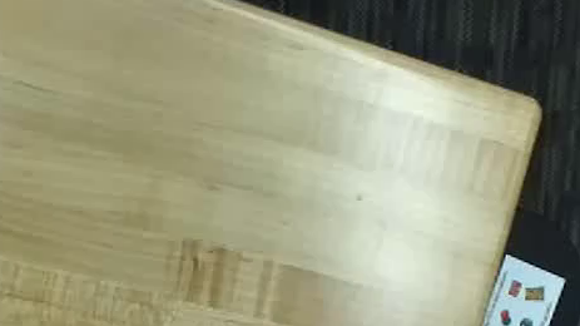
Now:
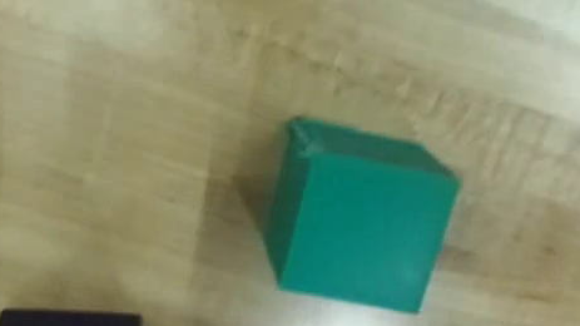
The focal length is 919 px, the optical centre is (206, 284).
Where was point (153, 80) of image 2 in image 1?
out of view
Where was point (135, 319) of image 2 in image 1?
out of view
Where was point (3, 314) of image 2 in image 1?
out of view
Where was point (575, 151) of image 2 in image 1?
out of view
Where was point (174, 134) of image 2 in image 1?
out of view
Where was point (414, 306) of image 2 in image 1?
out of view
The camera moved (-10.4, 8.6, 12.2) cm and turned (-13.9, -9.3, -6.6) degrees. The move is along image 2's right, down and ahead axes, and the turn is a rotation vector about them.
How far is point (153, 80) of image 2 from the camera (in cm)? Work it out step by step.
Match in image 1: out of view, so can't triangulate
Depth by eye ≈ 29.8 cm
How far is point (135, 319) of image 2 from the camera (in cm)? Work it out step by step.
Match in image 1: out of view, so can't triangulate
Depth by eye ≈ 32.4 cm
